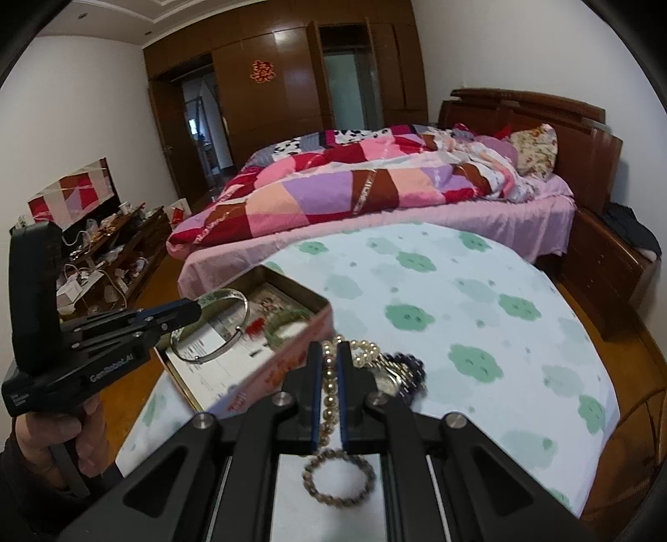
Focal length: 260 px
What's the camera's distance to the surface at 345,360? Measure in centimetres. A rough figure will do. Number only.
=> 10
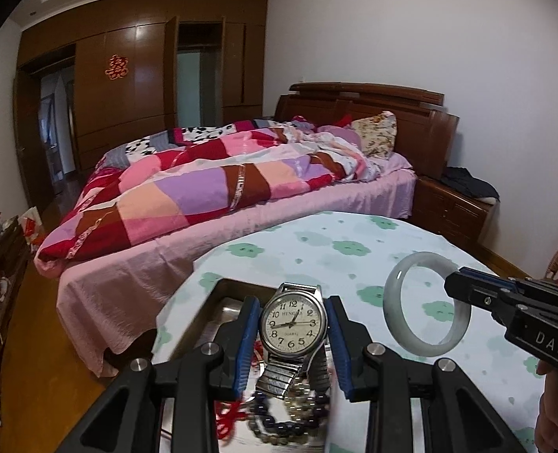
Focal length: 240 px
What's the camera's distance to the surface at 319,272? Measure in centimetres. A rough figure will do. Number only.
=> 37
